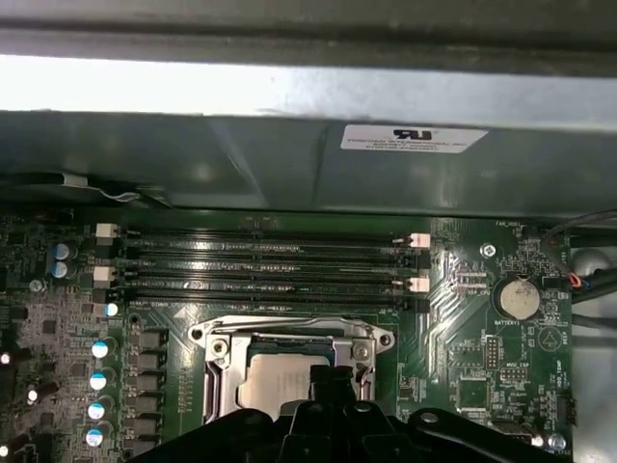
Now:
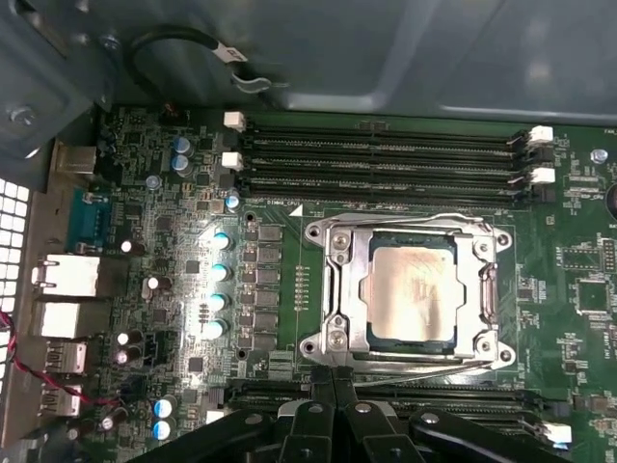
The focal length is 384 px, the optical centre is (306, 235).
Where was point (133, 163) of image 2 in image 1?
[18, 265]
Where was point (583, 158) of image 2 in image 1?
[472, 253]
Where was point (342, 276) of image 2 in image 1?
[222, 381]
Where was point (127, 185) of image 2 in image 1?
[12, 288]
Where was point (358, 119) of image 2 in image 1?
[242, 216]
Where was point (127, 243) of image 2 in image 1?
[6, 356]
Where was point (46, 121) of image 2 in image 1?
out of view
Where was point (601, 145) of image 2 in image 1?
[491, 238]
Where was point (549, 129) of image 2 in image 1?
[426, 236]
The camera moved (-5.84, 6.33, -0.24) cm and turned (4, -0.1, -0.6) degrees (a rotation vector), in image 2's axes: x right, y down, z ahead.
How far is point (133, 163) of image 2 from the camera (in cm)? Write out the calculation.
Match in image 1: (18, 265)
Lens distortion: small
With the camera's turn undone = (18, 265) rotated by (-4, 0.1, 0.6) degrees = (16, 289)
Parallax in y = 289 - 163 = 126 px
Pixels from centre = 289 - 235 = 54 px
Depth = (focal length * move down - pixels from centre * move ahead) / parallax = (384 * 6.33 - 54 * (-0.24)) / 126 = (2430.72 - (-12.96)) / 126 = 2443.68 / 126 = 19.4 cm
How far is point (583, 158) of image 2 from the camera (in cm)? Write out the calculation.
Match in image 1: (472, 253)
Lens distortion: small
With the camera's turn undone = (472, 253) rotated by (-4, 0.1, 0.6) degrees = (473, 282)
Parallax in y = 282 - 158 = 124 px
Pixels from centre = 282 - 235 = 47 px
Depth = (focal length * move down - pixels from centre * move ahead) / parallax = (384 * 6.33 - 47 * (-0.24)) / 124 = (2430.72 - (-11.28)) / 124 = 2442 / 124 = 19.7 cm
